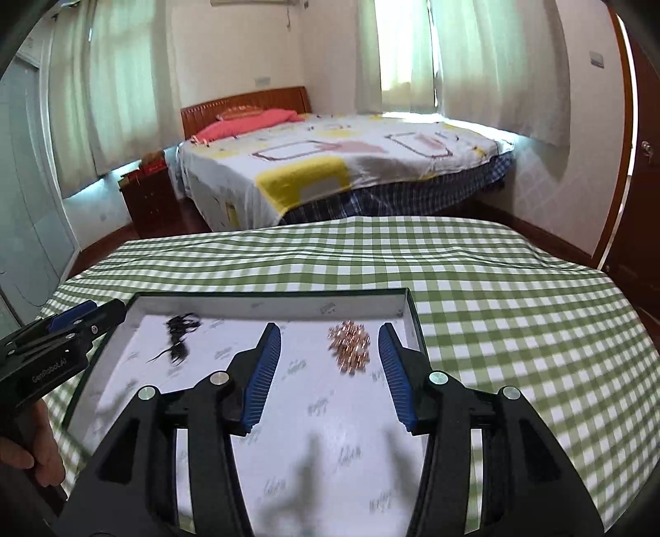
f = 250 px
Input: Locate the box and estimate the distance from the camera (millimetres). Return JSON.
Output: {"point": [289, 300], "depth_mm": 244}
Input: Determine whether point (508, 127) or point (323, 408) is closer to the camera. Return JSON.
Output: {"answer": "point (323, 408)"}
